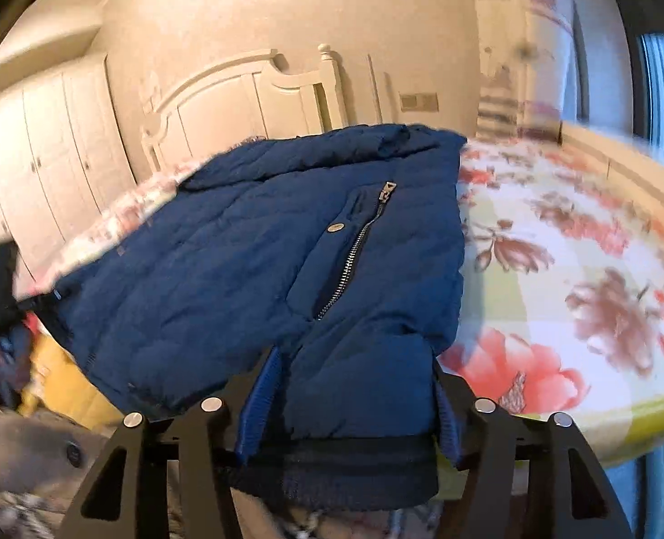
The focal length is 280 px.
The range from the camera to the floral cover near (x=568, y=278) is 5 in.
Measured from the camera, the spot at pixel (x=480, y=133) sits behind the spot at pixel (x=319, y=247) by 25 in.
The spot at pixel (x=411, y=82) and the floral cover near (x=568, y=278) sit about 49 in from each other.
